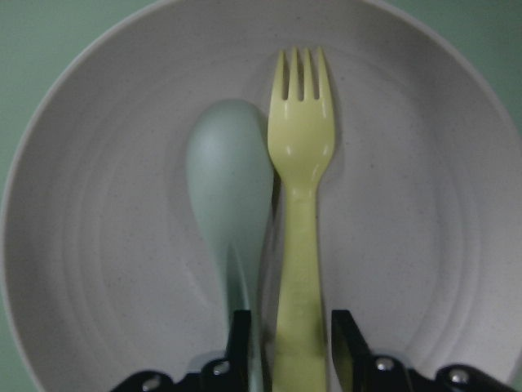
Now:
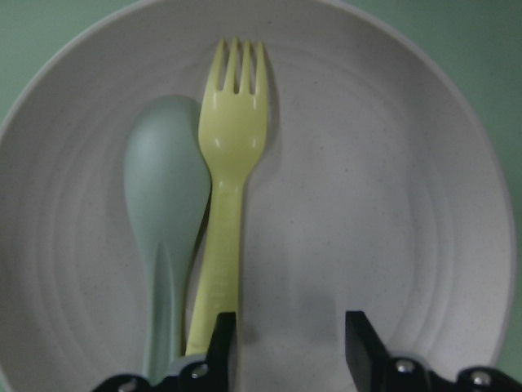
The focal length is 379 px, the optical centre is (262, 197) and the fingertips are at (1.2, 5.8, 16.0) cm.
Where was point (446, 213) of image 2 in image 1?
[472, 209]
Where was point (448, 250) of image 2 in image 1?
[474, 246]
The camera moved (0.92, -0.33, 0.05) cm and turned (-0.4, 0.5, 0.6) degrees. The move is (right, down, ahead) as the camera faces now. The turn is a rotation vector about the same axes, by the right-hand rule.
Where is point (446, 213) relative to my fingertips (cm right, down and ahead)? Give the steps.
Same point in image 1: (472, 209)
Lens distortion: small
Without the rotation = (472, 209) rotated by (0.4, -0.5, -0.6) degrees = (468, 204)
Shift in x = 468 - 446 = 22 px
Pixels from centre = 468 - 262 = 206 px
Depth = (focal length · move right - pixels from centre · move ahead) / shift = (379 · 0.92 - 206 · 0.05) / 22 = (348.68 - 10.3) / 22 = 338.38 / 22 = 15.4 cm
Right of the camera = (x - centre x) · depth / focal length = (446 - 262) · 15.4 / 379 = 7.5 cm
Down from the camera = (y - centre y) · depth / focal length = (213 - 197) · 15.4 / 379 = 0.7 cm
Offset = (right, down, depth) - fingertips = (7.5, 0.7, 15.4) - (1.2, 5.8, 16.0) = (6.3, -5.1, -0.6) cm
Is that point where the fingertips would close? no
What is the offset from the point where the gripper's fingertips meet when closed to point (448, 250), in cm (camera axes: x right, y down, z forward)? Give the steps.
Same point in image 1: (474, 246)
Lens distortion: small
Without the rotation = (474, 246) rotated by (0.4, -0.5, -0.6) degrees = (470, 241)
Shift in x = 470 - 448 = 22 px
Pixels from centre = 470 - 262 = 208 px
Depth = (focal length · move right - pixels from centre · move ahead) / shift = (379 · 0.92 - 208 · 0.05) / 22 = (348.68 - 10.4) / 22 = 338.28 / 22 = 15.4 cm
Right of the camera = (x - centre x) · depth / focal length = (448 - 262) · 15.4 / 379 = 7.6 cm
Down from the camera = (y - centre y) · depth / focal length = (250 - 197) · 15.4 / 379 = 2.2 cm
Offset = (right, down, depth) - fingertips = (7.6, 2.2, 15.4) - (1.2, 5.8, 16.0) = (6.4, -3.6, -0.6) cm
Is that point where the fingertips would close? no
